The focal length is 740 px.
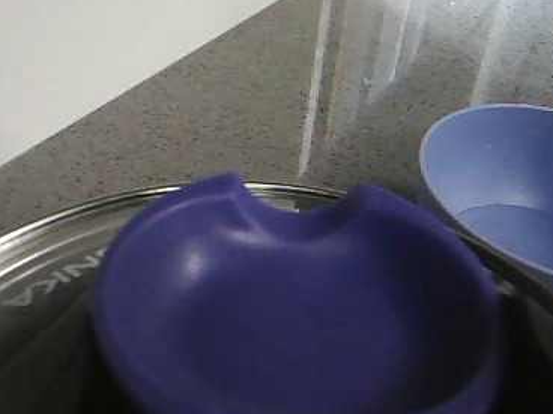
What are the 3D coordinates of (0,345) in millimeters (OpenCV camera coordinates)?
(-60, 30, 171)

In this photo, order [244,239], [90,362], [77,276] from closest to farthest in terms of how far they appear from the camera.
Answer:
[90,362] < [244,239] < [77,276]

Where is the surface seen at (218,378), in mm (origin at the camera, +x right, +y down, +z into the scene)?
(-8, 23, 105)

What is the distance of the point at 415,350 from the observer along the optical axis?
11.0 cm

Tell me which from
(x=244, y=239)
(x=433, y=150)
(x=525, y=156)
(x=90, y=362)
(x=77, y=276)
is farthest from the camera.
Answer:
(x=525, y=156)

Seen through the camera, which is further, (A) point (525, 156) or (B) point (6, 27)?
(A) point (525, 156)

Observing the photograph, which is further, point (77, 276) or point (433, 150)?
point (433, 150)

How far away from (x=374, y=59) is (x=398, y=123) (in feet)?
0.318

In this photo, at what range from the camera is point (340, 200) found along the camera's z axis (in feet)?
0.427

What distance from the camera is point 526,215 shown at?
0.428 metres

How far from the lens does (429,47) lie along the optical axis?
2.034ft

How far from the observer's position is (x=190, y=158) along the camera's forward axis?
0.457 meters

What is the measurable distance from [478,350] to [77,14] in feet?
1.266

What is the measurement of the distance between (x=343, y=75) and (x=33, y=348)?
490 mm

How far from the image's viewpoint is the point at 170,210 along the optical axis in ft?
0.392

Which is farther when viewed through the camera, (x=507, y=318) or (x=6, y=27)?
(x=6, y=27)

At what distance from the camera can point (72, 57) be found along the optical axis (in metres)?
0.449

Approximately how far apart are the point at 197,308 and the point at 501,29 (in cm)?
62.1

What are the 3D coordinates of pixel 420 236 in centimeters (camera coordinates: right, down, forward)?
(2.3, 0.5, 12.0)

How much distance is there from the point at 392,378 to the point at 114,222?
0.358 ft

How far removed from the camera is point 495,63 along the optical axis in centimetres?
61.0

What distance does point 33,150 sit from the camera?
17.53 inches

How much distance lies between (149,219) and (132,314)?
0.056 feet
